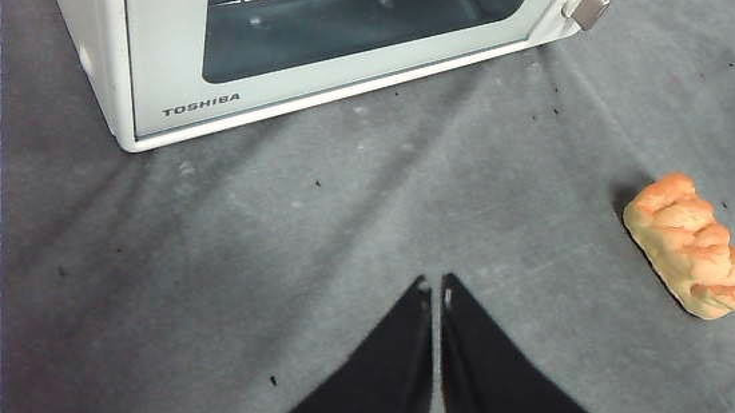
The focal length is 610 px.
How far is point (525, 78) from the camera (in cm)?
51.5
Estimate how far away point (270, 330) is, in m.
0.333
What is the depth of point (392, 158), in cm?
42.2
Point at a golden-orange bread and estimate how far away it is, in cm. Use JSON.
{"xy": [672, 223], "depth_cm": 43.0}
